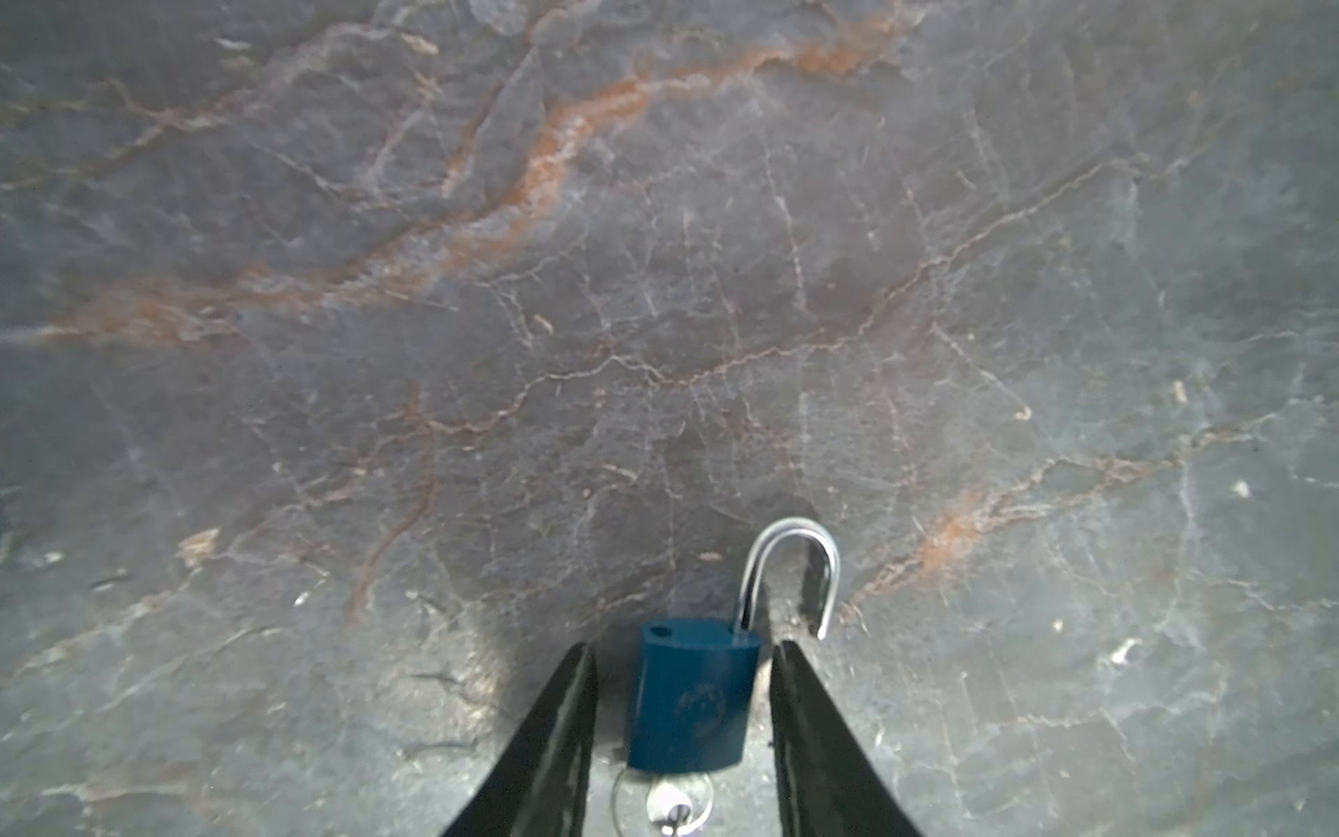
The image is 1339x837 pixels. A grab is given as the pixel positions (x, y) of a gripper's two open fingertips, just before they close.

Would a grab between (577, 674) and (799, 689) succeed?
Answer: Yes

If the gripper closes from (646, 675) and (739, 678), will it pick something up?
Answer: No

